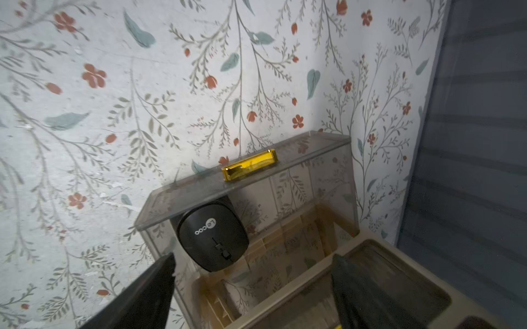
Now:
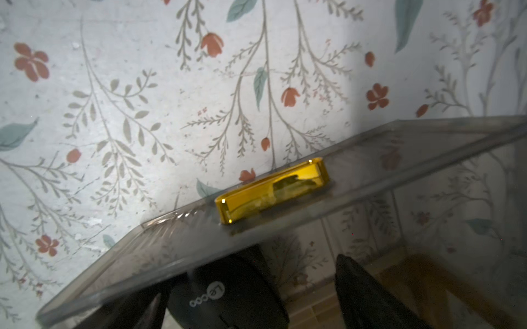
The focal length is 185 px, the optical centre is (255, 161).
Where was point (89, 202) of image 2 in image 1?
[115, 171]
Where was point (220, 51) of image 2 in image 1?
[214, 86]
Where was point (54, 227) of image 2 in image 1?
[85, 187]
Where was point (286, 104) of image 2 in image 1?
[249, 120]
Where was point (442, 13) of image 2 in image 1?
[329, 84]
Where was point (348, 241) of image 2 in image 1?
[280, 204]
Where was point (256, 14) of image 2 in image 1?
[236, 70]
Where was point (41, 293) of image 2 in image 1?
[63, 238]
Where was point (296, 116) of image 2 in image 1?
[255, 127]
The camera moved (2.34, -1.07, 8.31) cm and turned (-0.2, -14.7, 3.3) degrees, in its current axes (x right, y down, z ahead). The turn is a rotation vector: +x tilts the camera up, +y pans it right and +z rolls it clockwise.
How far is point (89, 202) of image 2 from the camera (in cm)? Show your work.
In image 1: (115, 171)
Lens distortion: small
With the camera's turn undone = (115, 171) rotated by (0.2, 14.7, -3.3) degrees = (179, 175)
Disparity in x = 179 - 89 = 90 px
Pixels from centre = 179 - 255 = -76 px
Depth = (focal length * move right - pixels from centre * move ahead) / disparity = (185 * 2.34 - (-76) * 8.31) / 90 = (432.9 - (-631.56)) / 90 = 1064.46 / 90 = 11.8 cm
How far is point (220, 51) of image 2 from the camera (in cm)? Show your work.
In image 1: (214, 86)
Lens distortion: small, but non-square pixels can throw off triangulation
Estimated depth: about 10.5 cm
